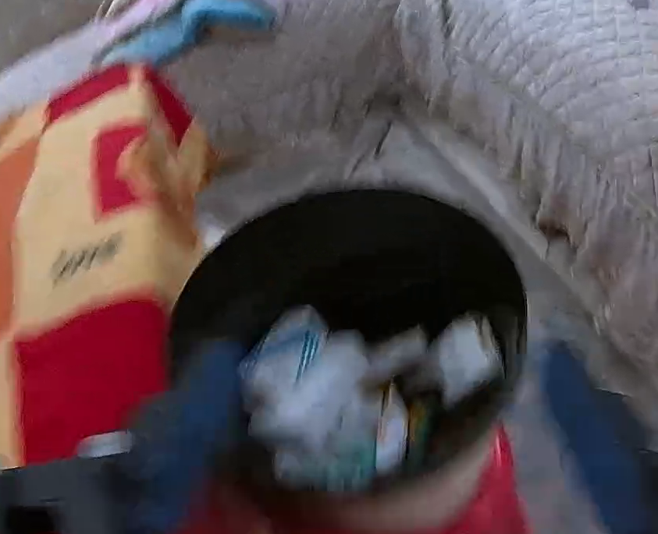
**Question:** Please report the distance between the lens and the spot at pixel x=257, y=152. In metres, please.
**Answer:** 1.182

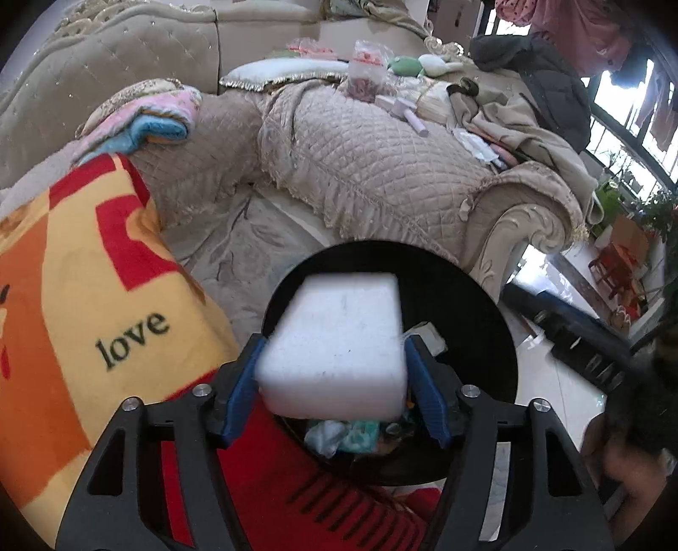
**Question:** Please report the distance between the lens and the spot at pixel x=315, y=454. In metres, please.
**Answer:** 0.116

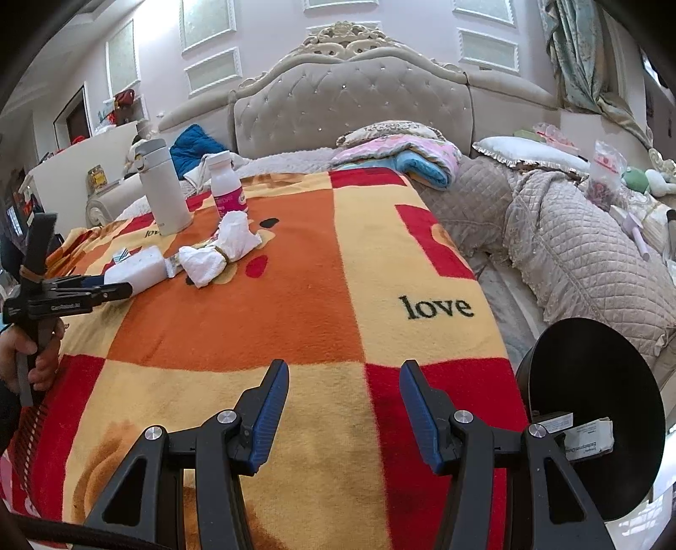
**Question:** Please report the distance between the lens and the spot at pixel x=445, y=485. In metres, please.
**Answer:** 0.095

